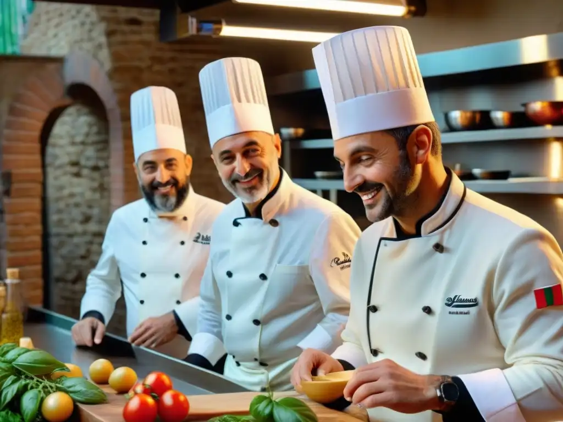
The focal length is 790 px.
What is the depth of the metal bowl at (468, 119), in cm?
389.3
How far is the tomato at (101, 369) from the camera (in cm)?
233.2
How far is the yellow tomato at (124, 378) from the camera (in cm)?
218.4
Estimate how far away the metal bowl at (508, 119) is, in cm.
372.7
